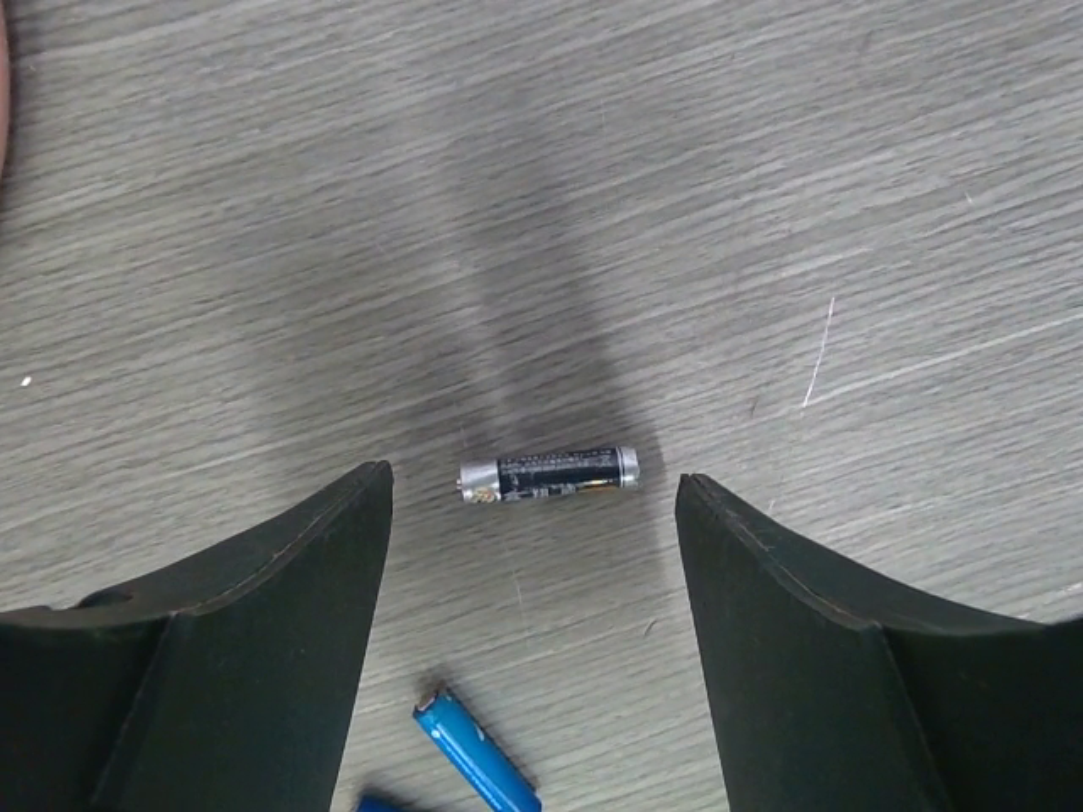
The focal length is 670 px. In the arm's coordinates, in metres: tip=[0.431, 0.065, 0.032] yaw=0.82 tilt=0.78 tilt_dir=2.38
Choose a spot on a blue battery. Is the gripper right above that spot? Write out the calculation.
Blue battery: pixel (442, 714)
Going straight down, the gripper lands at: (531, 477)
Error right in the image ≈ -0.022 m
Error up in the image ≈ -0.060 m
Image right, in the arm's axes = (cos(yaw), sin(yaw)) = (cos(0.82), sin(0.82)) = (0.682, 0.731)
Image up, in the arm's axes = (-sin(yaw), cos(yaw)) = (-0.731, 0.682)
Move = error right * image right + error up * image up = -0.022 * (0.682, 0.731) + (-0.060) * (-0.731, 0.682) = (0.029, -0.057) m
New position = tip + move = (0.431, 0.065) + (0.029, -0.057) = (0.460, 0.008) m
Distance to move = sqrt(0.029^2 + (-0.057)^2) = 0.064 m
Lined up (within 0.02 m)? 0.064 >= 0.02, so no
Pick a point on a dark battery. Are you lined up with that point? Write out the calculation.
Dark battery: pixel (596, 469)
Going straight down, the gripper lands at: (531, 477)
Error right in the image ≈ 0.015 m
Error up in the image ≈ 0.002 m
Image right, in the arm's axes = (cos(yaw), sin(yaw)) = (cos(0.82), sin(0.82)) = (0.682, 0.731)
Image up, in the arm's axes = (-sin(yaw), cos(yaw)) = (-0.731, 0.682)
Move = error right * image right + error up * image up = 0.015 * (0.682, 0.731) + 0.002 * (-0.731, 0.682) = (0.009, 0.012) m
New position = tip + move = (0.431, 0.065) + (0.009, 0.012) = (0.440, 0.077) m
Distance to move = sqrt(0.009^2 + 0.012^2) = 0.015 m
Lined up (within 0.02 m)? 0.015 < 0.02, so yes
